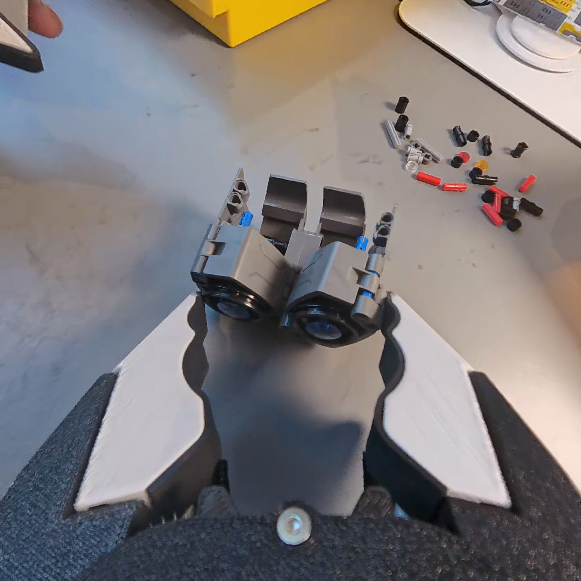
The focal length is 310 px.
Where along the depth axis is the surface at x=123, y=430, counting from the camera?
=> approx. 7 cm
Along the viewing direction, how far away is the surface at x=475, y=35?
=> approx. 29 cm
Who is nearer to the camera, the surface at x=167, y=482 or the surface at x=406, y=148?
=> the surface at x=167, y=482
